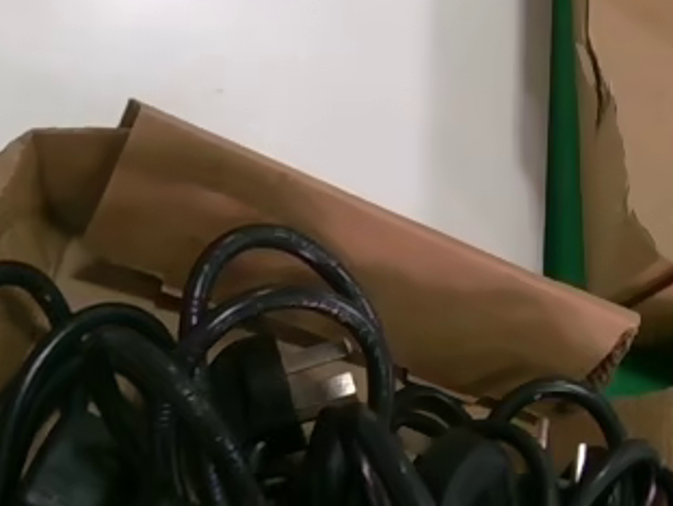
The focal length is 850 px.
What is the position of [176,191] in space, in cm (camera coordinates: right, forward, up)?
(-4.4, 23.7, 1.7)

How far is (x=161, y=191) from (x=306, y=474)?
0.288 ft

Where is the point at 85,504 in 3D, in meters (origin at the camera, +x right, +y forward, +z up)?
(-0.062, 0.207, -0.063)

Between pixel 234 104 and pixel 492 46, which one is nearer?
pixel 234 104

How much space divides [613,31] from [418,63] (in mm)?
119

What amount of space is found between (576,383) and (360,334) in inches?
3.13

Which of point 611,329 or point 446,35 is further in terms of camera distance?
point 446,35

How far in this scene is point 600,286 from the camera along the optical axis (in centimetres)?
31.3

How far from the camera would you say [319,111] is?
0.331 m

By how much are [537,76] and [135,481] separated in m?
0.267

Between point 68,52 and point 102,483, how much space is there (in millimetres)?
158

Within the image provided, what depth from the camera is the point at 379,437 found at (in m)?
0.197

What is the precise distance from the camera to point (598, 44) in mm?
409

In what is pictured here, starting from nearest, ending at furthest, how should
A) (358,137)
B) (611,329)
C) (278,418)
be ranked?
(278,418) < (611,329) < (358,137)

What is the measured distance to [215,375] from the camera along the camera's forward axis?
0.229 meters

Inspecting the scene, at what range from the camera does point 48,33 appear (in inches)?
11.70

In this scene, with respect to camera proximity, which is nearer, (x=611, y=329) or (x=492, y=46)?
(x=611, y=329)

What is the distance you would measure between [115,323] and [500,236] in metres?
0.177

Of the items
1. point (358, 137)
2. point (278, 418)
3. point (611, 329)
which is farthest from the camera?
point (358, 137)

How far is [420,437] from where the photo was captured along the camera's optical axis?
0.895ft

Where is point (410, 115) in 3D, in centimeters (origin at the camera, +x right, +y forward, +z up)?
(3.0, 34.8, 5.5)

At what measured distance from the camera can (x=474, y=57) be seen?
0.379 meters

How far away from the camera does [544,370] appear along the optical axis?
28.4 centimetres
